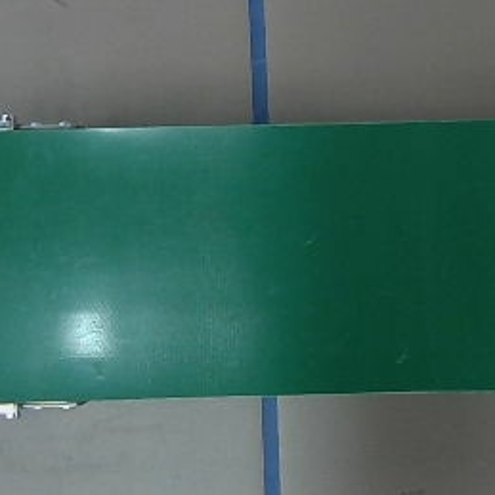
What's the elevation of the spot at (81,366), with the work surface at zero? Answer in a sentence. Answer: The spot at (81,366) is 7.1 cm above the work surface.
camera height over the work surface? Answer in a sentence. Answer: The camera is 55.5 cm above the work surface.
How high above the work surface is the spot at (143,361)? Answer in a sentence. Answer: Relative to the work surface, the height of the spot at (143,361) is 7.1 cm.
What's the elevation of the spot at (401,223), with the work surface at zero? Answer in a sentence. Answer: The spot at (401,223) is 7.1 cm above the work surface.
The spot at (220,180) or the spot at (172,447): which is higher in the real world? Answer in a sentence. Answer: Of the spot at (220,180) and the spot at (172,447), the spot at (220,180) is higher.
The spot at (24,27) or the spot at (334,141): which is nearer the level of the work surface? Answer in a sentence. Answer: The one that's lower is the spot at (24,27).
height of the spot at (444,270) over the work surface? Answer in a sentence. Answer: Relative to the work surface, the height of the spot at (444,270) is 7.1 cm.
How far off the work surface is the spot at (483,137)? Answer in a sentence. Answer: Measured up from the work surface, the spot at (483,137) is at 7.1 cm.
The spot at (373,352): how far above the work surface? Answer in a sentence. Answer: The spot at (373,352) is 7.1 cm above the work surface.
